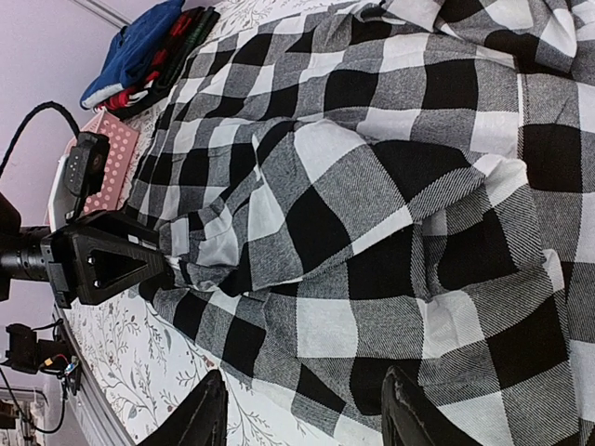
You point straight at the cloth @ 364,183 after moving 3.1cm right and 3.9cm up.
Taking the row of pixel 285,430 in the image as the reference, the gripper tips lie above it.
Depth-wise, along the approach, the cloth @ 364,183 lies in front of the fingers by 8.2cm.
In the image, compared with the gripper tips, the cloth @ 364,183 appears higher.
